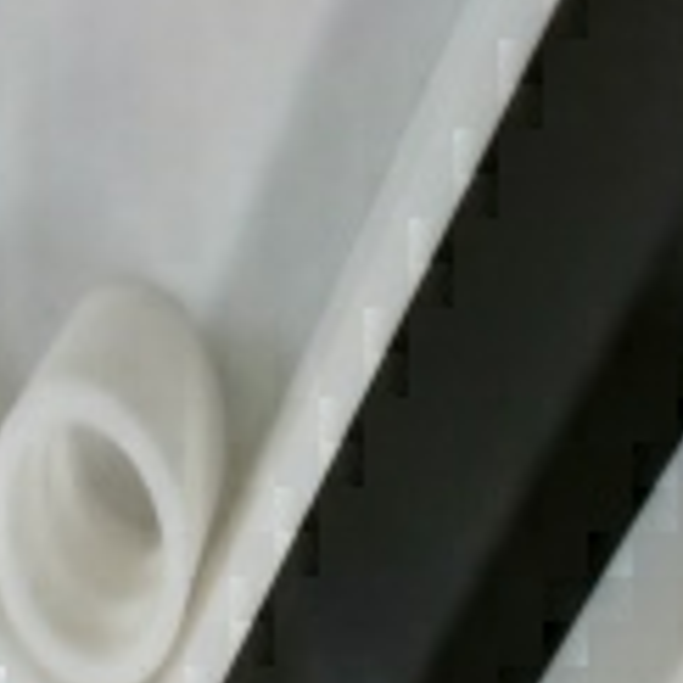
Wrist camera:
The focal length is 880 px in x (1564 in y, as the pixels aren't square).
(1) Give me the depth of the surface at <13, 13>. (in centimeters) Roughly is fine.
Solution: 16 centimeters
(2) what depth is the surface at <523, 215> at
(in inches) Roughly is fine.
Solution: 6 inches
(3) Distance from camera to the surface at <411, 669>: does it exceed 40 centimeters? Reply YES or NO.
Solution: NO
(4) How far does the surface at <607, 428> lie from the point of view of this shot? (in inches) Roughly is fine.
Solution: 6 inches
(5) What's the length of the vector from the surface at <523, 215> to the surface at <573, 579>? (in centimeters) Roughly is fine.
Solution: 4 centimeters
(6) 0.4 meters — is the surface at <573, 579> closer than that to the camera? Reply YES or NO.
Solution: YES
